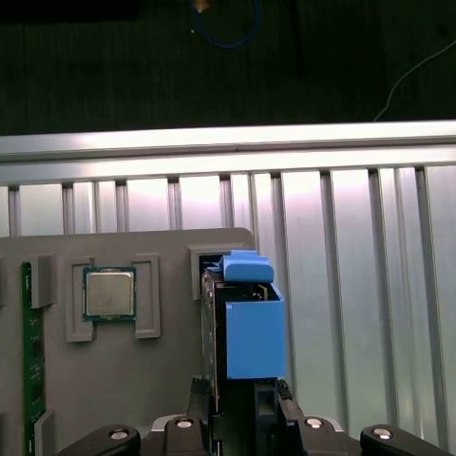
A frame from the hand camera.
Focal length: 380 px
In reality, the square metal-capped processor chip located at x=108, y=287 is 3.5 centimeters wide.
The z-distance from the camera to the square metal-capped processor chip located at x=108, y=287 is 26.2 centimeters.
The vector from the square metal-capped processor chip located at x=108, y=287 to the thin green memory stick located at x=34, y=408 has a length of 9.4 centimeters.
